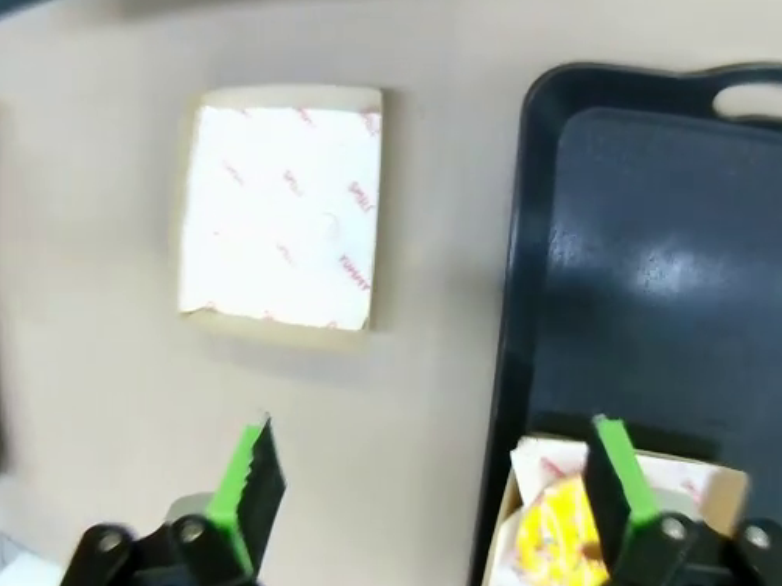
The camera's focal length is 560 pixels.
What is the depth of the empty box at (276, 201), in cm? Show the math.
Real span ≈ 16.4 cm
Opposite edges: (268, 340), (283, 84)
Apparent span = √((283 − 268)² + (340 − 84)²) = 256 px
Depth = focal length × real span ÷ apparent span = 560 × 16.4 ÷ 256 = 35.9 cm
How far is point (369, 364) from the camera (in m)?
0.342
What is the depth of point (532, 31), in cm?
28.9
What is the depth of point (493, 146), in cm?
30.4
